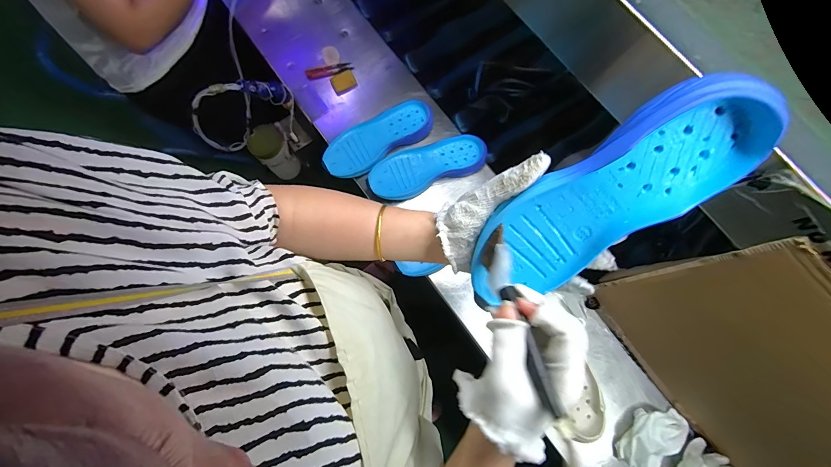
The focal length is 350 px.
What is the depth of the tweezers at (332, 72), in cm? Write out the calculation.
Edge pixels: (305, 75), (352, 66)
True size parallel to the image plane: about 10.3 cm
Size in the image = sqrt((352 - 305)^2 + (75 - 66)^2) = 48 px
Depth = focal length * true size / size in the image = 350 * 10.3 / 48 = 75.1 cm
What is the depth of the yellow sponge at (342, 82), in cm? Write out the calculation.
Edge pixels: (332, 88), (355, 76)
True size parallel to the image plane: about 5.4 cm
Size in the image = sqrt((355 - 332)^2 + (88 - 76)^2) = 26 px
Depth = focal length * true size / size in the image = 350 * 5.4 / 26 = 72.7 cm
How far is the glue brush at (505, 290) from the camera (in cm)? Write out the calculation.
Edge pixels: (491, 233), (554, 419)
True size parallel to the image plane: about 15.5 cm
Size in the image = sqrt((554 - 491)^2 + (419 - 233)^2) = 196 px
Depth = focal length * true size / size in the image = 350 * 15.5 / 196 = 27.7 cm
